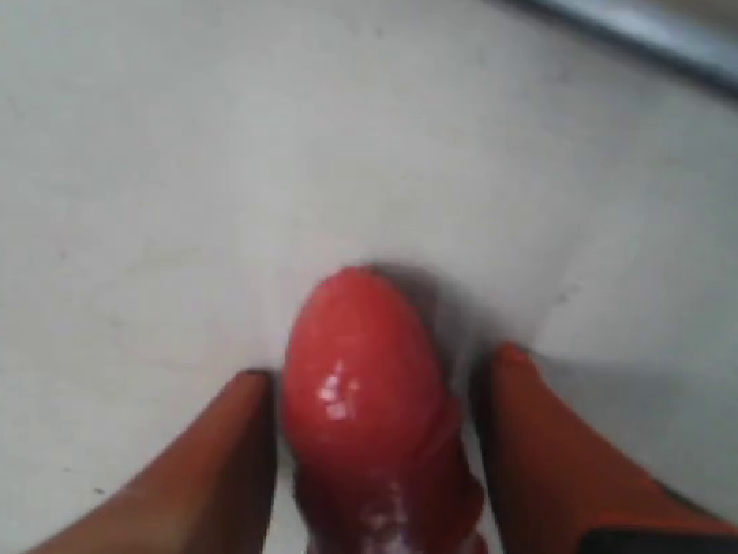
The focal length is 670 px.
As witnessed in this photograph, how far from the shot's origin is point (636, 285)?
119 mm

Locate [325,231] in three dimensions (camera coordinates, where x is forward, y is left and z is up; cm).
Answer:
(11.1, 0.7, 0.8)

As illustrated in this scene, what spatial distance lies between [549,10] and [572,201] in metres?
0.031

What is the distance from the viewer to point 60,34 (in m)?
0.095

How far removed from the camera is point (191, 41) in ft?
0.316

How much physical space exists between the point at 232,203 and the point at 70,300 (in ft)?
0.108

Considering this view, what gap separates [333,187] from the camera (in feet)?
0.354

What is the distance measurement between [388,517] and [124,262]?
58 mm

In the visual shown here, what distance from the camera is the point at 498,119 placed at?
0.340ft

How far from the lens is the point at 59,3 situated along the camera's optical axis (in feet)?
0.306

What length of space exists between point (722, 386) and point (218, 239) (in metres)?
0.098

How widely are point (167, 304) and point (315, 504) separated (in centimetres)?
4.2

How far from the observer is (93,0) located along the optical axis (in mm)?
93

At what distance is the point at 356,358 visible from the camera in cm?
9.6

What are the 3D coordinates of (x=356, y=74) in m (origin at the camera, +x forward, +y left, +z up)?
(0.099, 0.002, 0.030)

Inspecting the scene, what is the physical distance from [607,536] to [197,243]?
0.242 ft

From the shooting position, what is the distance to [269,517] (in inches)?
4.82

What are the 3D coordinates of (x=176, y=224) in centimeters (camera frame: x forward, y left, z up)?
(11.0, 3.1, 0.9)
